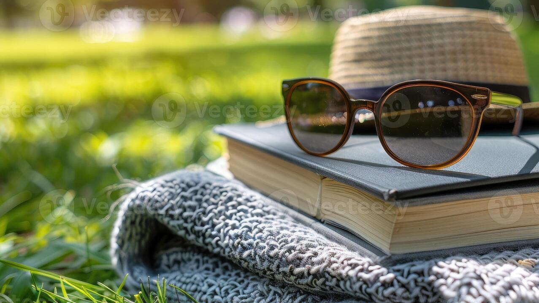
- Is the straw hat nearer the camera than the tortoiseshell sunglasses frame, or is it the reverse?
- the tortoiseshell sunglasses frame
- What would the sunglasses measure tip to tip?
- 152 mm
- Is the sunglasses lens seen at x=426, y=124 more than 70 mm wide, edge to edge? Write 1 for yes and 0 for no.
- 0
- Estimate the physical length of the tortoiseshell sunglasses frame from the picture.
- 152 mm
